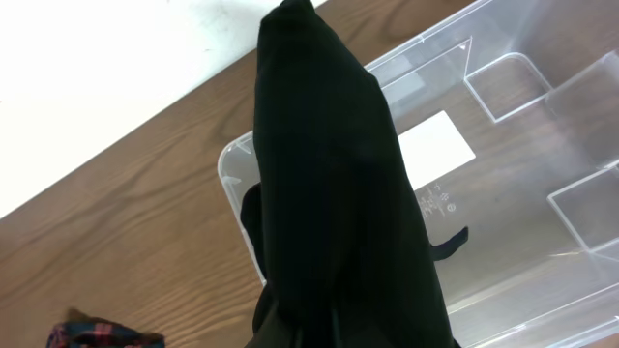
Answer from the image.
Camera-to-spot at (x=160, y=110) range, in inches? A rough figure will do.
21
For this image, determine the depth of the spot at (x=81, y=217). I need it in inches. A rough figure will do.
21
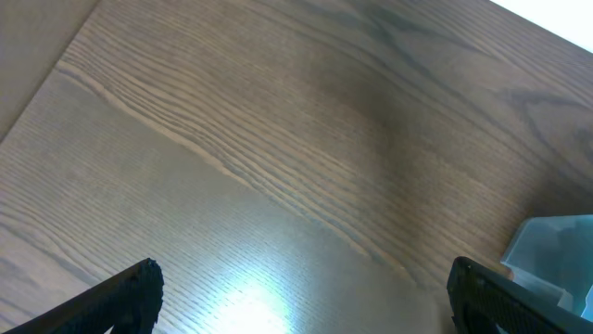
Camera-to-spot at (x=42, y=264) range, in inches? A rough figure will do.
14
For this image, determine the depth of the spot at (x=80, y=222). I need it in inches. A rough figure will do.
14
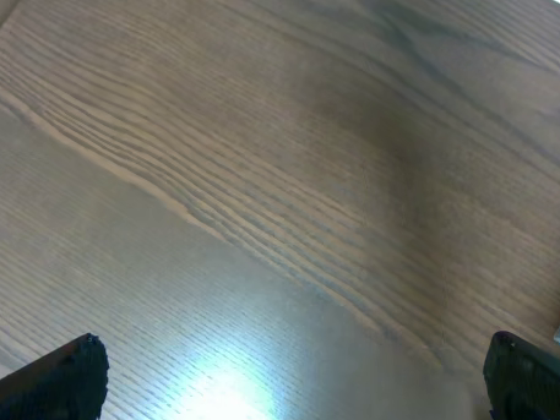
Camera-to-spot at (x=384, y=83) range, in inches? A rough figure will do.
15
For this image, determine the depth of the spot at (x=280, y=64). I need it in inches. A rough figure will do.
15
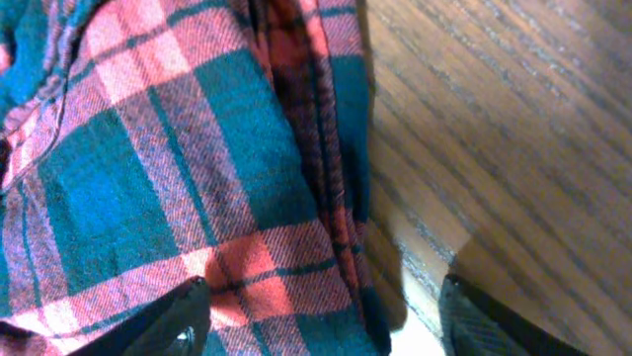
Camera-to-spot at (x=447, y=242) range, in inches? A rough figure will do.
4
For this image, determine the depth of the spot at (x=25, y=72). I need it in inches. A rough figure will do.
5
